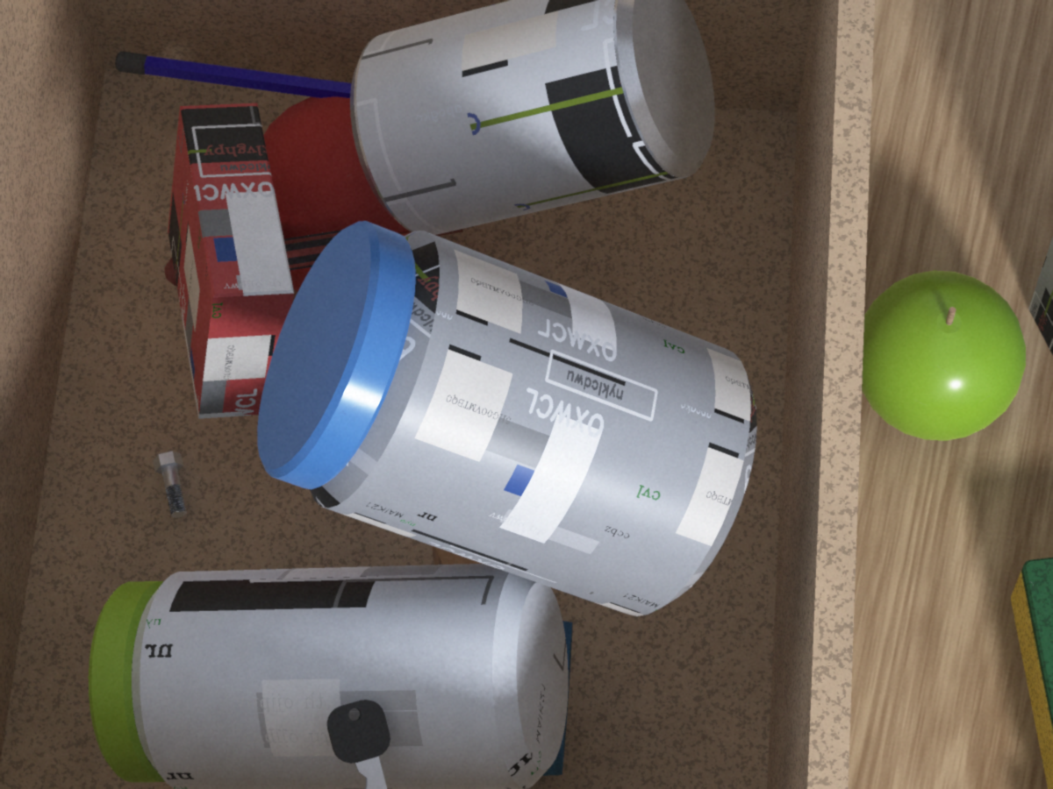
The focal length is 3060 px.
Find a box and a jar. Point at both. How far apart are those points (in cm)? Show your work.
Box: at (227, 256), depth ≈ 103.3 cm
Jar: at (507, 418), depth ≈ 90.1 cm
Gap in the image plane ≈ 11.0 cm
Depth gap = 103.3 − 90.1 = 13.2 cm
Distance = √(gap in the image plane² + depth gap²) = √(11.0² + 13.2²) = 17.2 cm
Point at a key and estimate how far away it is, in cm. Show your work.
Position in the image: (361, 739)
Edges: (335, 753), (390, 740)
Size in the image = √((390 − 335)² + (753 − 740)²) = 57 px
True size ≈ 1.7 cm
Distance = focal length × true size / size in the image = 3060 × 1.7 / 57 = 91.3 cm
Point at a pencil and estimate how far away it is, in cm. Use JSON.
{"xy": [230, 75], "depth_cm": 114.3}
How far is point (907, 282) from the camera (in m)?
1.131
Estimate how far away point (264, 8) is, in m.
1.170
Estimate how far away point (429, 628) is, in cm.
95.1
